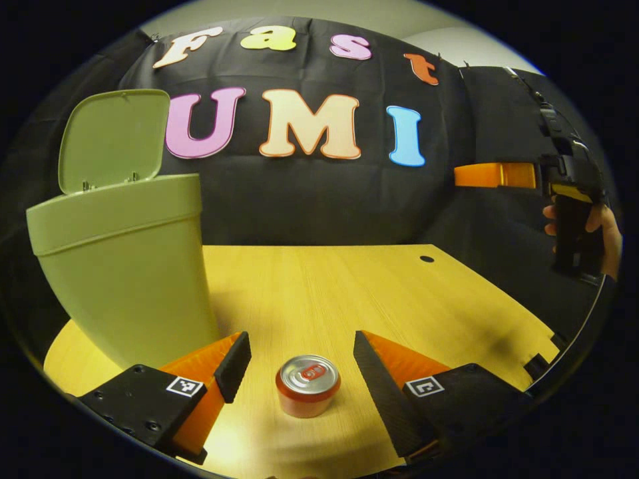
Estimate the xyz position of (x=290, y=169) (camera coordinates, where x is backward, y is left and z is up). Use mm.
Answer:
(-643, 91, 259)

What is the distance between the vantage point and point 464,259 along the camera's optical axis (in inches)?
27.69

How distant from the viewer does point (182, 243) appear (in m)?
0.180

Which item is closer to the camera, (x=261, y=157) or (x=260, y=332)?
(x=260, y=332)

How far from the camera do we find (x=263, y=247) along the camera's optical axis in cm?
67.5

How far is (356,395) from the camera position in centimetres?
20.5

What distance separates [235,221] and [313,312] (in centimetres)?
45.9

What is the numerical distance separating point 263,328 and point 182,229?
0.245 m

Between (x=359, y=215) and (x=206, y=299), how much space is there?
608 millimetres

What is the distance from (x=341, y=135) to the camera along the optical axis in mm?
629

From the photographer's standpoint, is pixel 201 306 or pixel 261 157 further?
pixel 261 157

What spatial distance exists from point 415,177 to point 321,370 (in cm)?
76.8

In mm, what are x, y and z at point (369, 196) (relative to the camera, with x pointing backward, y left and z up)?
(-712, -175, 171)

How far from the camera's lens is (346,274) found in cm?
54.1

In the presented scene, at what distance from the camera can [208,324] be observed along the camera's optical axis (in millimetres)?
233

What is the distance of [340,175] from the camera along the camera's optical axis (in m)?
0.674

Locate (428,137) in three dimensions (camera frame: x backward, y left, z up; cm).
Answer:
(-66.7, -44.2, 46.1)

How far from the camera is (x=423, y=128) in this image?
652 mm

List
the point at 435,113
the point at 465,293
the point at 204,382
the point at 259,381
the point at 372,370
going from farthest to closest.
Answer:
the point at 435,113 > the point at 465,293 > the point at 259,381 > the point at 372,370 > the point at 204,382

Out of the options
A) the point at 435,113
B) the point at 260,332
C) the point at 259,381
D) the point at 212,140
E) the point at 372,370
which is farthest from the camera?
the point at 435,113

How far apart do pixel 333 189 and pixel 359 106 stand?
1.215ft

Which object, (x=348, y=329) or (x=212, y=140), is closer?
(x=348, y=329)

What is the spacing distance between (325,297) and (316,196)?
397 millimetres
